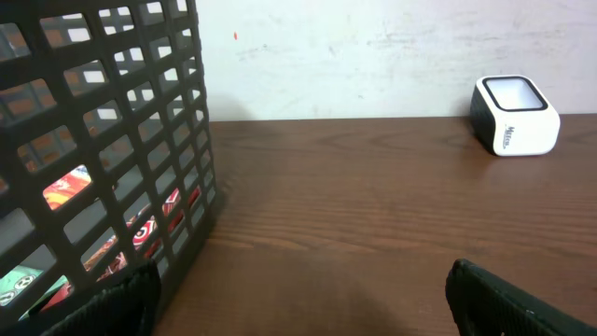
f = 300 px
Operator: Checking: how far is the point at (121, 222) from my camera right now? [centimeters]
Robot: 19.5
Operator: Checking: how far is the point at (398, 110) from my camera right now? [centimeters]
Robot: 60.1
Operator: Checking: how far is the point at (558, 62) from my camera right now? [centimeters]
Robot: 51.9
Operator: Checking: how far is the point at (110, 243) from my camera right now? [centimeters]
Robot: 19.7
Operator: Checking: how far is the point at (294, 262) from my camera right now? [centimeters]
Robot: 31.3
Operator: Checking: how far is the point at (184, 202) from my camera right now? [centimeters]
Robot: 28.1
